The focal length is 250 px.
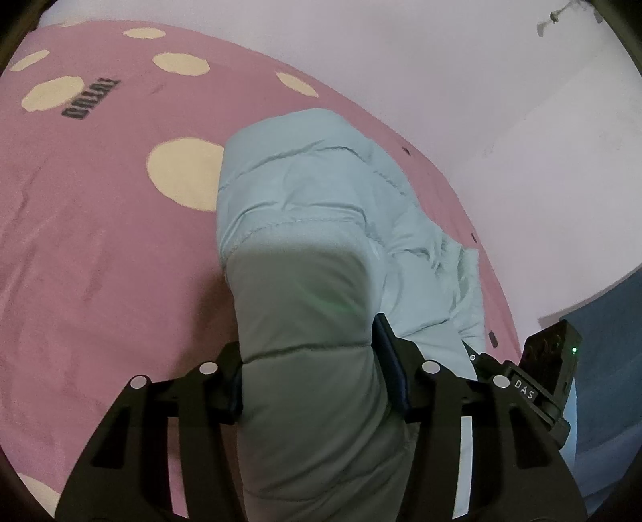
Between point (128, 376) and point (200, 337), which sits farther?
point (200, 337)

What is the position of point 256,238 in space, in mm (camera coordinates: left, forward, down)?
(29, 107, -10)

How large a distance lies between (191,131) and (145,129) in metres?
0.054

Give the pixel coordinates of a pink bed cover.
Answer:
(100,261)

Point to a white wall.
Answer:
[441,60]

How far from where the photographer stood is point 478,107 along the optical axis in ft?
2.076

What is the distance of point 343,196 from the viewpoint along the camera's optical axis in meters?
0.127

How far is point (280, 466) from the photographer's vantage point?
0.064m

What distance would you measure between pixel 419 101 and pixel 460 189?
0.470 metres

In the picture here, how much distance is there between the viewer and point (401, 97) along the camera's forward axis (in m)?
0.627

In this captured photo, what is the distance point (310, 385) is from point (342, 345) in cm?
2.0

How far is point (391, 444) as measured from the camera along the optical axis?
0.243 feet

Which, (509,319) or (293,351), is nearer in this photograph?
(293,351)

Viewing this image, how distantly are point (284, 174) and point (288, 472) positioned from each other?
0.444ft

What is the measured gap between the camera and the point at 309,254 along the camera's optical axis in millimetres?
102

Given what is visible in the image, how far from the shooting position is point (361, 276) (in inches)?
4.29

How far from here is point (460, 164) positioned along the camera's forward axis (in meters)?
0.864

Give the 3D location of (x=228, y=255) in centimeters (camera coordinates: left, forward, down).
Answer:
(4.5, 11.4, -0.2)

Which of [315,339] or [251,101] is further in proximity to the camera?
[251,101]
